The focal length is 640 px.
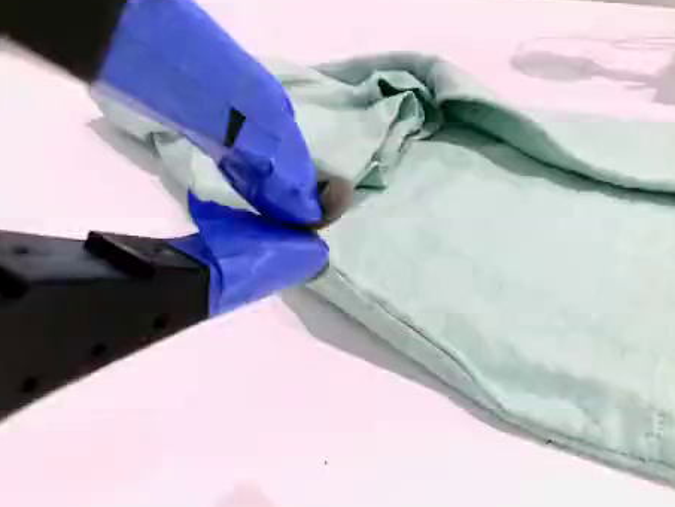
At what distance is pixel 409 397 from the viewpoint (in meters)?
0.165

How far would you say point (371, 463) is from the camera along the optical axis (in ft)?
0.486

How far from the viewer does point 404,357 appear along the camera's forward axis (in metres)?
0.179

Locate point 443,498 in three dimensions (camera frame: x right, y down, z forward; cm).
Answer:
(2.3, 5.8, 13.8)

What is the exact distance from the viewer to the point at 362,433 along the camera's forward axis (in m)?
0.156

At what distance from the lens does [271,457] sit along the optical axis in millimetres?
152

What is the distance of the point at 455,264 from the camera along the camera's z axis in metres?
0.197

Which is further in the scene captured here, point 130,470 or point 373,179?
point 373,179

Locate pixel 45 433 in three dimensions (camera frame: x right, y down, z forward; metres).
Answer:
(-0.070, 0.048, 0.163)

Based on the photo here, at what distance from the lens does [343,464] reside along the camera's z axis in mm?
148

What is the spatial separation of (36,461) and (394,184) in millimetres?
146

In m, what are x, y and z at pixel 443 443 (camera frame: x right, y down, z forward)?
(0.025, 0.050, 0.152)

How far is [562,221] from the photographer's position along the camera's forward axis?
21.2 cm

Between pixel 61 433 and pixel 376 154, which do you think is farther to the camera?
pixel 376 154

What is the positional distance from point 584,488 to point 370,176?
0.453 ft

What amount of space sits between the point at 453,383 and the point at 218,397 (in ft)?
0.201

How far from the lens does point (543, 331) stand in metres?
0.171

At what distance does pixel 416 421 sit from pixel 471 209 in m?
0.094

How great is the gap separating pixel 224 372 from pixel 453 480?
7.0cm
